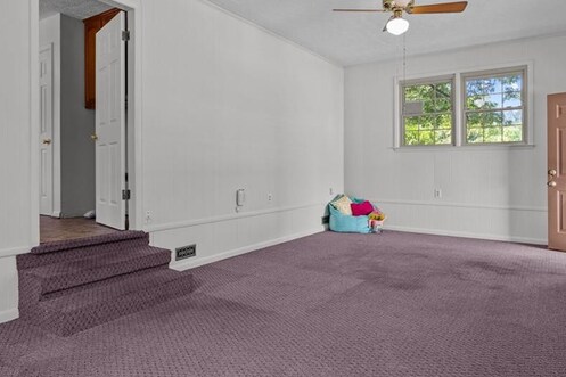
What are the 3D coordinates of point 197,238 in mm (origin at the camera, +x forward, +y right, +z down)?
(4406, -888, 518)

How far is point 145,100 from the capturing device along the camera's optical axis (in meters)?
3.84

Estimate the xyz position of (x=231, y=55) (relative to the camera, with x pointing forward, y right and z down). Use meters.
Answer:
(4.77, -0.59, -1.54)

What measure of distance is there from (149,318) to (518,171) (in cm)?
512

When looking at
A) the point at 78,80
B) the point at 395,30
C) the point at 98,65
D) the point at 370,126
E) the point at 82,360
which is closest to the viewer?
the point at 82,360

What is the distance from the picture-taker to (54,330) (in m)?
2.69

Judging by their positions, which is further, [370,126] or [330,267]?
[370,126]

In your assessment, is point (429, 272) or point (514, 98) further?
point (514, 98)

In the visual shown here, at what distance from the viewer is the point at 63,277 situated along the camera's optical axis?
9.60 feet

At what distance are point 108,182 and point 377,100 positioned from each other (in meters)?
4.52

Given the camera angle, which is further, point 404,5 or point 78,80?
point 78,80

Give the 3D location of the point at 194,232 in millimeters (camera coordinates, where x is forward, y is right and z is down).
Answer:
(4365, -915, 454)

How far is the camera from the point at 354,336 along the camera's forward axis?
8.58ft

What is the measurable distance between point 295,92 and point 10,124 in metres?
3.81

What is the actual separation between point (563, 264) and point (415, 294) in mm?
2127

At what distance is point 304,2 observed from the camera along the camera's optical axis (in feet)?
14.4

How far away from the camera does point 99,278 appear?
3142mm

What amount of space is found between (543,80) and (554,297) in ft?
11.3

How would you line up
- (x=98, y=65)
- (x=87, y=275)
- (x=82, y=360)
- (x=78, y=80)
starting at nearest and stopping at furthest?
(x=82, y=360)
(x=87, y=275)
(x=98, y=65)
(x=78, y=80)

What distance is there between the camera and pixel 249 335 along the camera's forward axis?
2640mm

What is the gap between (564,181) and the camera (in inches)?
198

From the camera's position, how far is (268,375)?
2.15 metres

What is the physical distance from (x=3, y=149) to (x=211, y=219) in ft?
6.91
